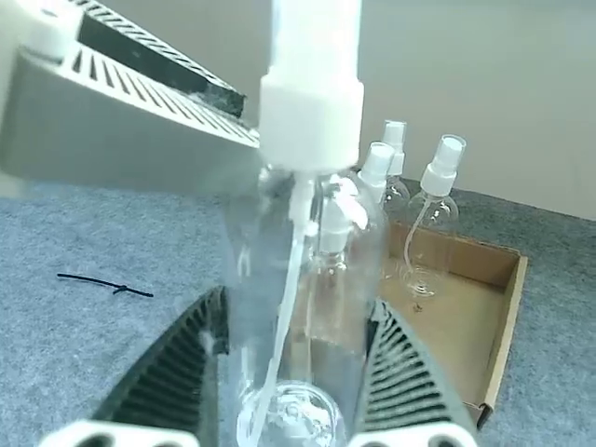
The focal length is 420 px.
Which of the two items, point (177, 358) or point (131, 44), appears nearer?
point (177, 358)

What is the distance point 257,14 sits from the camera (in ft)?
1.761

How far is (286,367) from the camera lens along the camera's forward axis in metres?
0.116

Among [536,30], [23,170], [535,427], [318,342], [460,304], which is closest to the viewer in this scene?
[23,170]

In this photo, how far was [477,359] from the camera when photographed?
1.014 feet

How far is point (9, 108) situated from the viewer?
0.063 meters

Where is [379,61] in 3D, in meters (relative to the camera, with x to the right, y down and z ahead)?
(0.082, -0.187, 0.486)

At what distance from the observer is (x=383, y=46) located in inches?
18.71

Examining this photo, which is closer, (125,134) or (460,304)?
(125,134)

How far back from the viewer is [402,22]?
1.481ft

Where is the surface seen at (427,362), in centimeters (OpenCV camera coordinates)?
(2.6, 3.1, 9.3)

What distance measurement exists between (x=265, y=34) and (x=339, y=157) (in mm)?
511

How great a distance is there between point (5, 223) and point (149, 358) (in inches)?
18.90

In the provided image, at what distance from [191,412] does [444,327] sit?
11.25 inches

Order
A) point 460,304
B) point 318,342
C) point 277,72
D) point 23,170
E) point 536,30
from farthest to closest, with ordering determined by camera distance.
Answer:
point 536,30 > point 460,304 > point 318,342 > point 277,72 > point 23,170

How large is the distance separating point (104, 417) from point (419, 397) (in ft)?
0.195

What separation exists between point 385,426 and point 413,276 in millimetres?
307

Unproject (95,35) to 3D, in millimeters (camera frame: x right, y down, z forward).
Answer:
(-55, -48, 108)

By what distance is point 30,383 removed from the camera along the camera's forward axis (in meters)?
0.308

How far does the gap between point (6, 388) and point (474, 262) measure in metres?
0.381

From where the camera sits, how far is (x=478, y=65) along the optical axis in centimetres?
43.5

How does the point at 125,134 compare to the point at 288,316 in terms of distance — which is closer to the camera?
the point at 125,134

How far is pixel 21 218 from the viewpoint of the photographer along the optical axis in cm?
47.1
